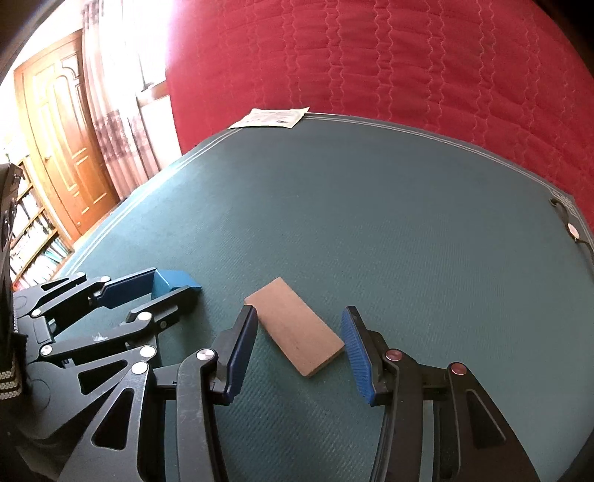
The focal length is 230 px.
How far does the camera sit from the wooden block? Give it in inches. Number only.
4.5
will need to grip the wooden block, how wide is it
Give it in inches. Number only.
1.0
